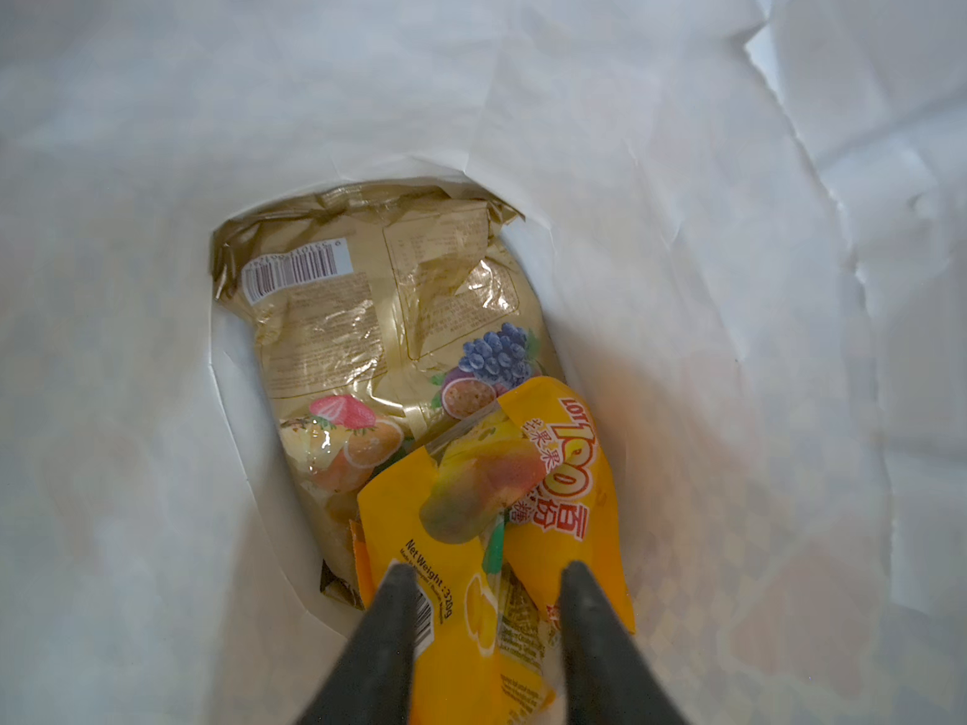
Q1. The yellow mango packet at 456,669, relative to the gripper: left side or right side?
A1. Pretty sure it's left.

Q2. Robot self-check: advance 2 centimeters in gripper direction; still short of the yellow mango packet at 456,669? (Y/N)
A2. Y

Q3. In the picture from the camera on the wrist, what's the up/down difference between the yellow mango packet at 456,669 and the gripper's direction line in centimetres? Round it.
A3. 10 centimeters down.

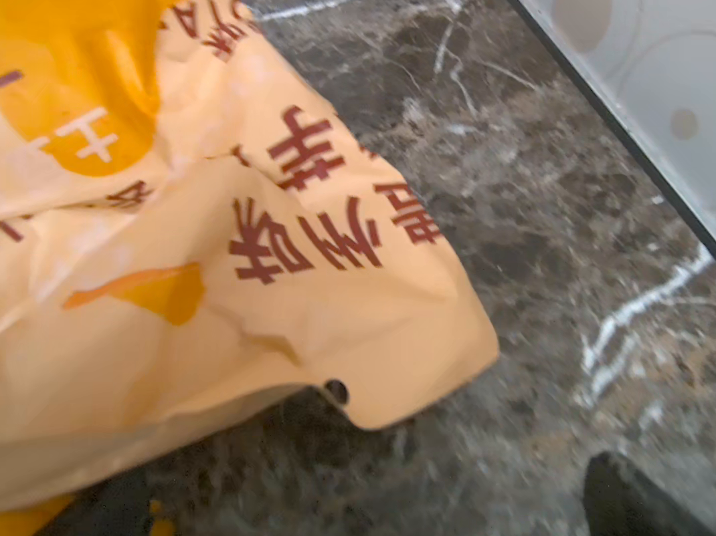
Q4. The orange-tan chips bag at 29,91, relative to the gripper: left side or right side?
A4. Pretty sure it's left.

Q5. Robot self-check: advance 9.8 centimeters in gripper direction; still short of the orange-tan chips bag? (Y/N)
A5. N

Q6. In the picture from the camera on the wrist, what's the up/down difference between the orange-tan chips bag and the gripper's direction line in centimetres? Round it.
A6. 6 centimeters up.

